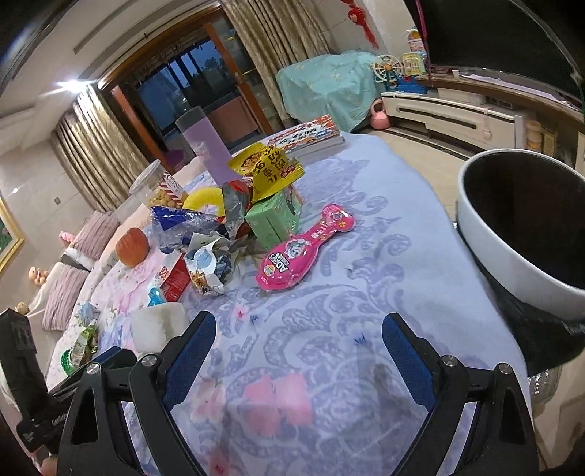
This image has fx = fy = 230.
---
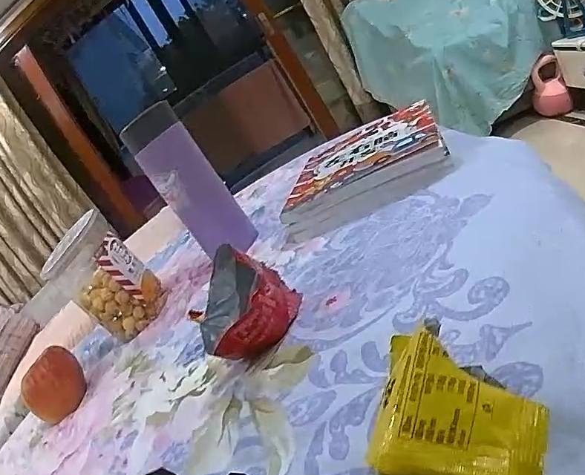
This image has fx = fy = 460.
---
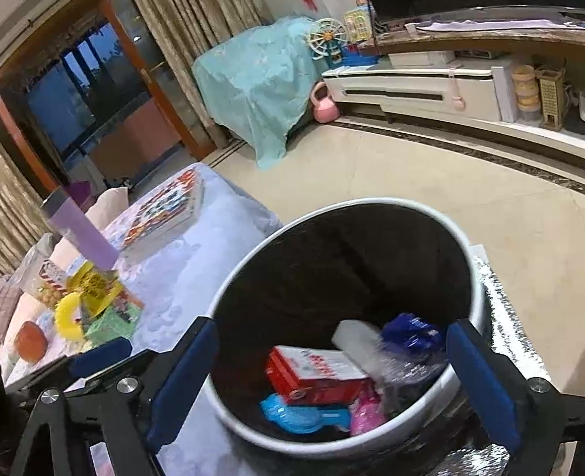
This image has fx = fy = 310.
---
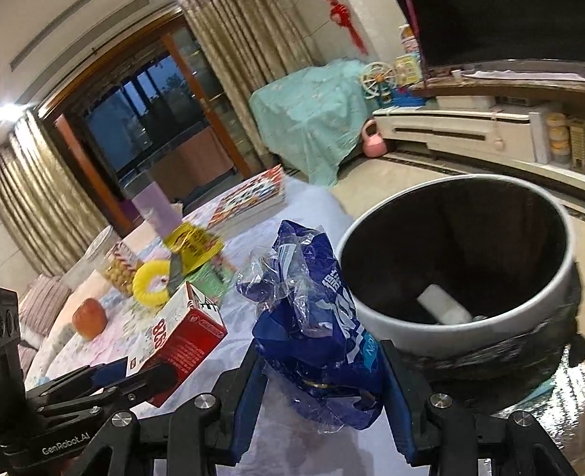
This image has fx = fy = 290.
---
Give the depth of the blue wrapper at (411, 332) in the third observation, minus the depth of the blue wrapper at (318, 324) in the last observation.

0.116 metres

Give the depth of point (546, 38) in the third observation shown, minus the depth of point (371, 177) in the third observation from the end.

0.115 metres

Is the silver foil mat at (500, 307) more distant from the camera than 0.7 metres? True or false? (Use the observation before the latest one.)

False

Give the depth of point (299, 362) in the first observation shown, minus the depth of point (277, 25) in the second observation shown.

-2.447 metres

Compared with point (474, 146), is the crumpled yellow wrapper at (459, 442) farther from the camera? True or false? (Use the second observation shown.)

False

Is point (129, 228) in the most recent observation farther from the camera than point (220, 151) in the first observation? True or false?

True

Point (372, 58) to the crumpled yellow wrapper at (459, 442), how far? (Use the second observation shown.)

2.356 metres

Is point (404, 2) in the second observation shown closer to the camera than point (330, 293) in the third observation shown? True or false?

False

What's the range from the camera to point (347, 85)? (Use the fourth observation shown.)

1.767 metres

